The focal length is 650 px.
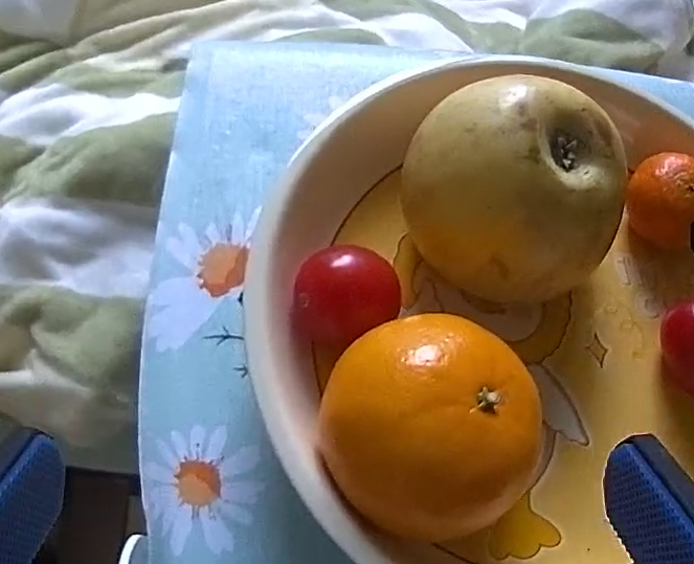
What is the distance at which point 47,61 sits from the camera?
506 millimetres

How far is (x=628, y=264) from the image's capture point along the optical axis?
0.736ft

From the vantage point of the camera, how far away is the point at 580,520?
0.597ft

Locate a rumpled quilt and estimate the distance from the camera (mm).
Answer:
[27, 29], 502 mm

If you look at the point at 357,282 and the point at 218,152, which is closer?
the point at 357,282

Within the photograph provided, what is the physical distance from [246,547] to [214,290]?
0.085m

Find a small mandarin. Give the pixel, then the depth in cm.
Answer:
(668, 197), 20.7 cm

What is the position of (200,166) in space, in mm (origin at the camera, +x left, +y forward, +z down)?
(55, 236, -43)

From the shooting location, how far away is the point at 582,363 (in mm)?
206

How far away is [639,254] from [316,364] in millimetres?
130

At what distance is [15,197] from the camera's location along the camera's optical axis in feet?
1.388

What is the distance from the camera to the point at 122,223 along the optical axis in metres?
0.404

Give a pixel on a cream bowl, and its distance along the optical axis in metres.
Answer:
[284,280], 0.186 metres

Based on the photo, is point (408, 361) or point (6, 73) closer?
point (408, 361)

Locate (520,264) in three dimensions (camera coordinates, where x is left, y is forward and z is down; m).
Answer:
(-0.049, 0.177, -0.005)

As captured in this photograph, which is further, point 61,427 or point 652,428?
point 61,427

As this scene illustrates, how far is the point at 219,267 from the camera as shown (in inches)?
8.56

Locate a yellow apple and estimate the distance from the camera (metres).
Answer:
(514,186), 0.168 metres

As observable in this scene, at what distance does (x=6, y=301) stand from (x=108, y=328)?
0.269 feet

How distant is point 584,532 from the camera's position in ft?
0.591

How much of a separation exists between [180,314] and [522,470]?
0.391 feet
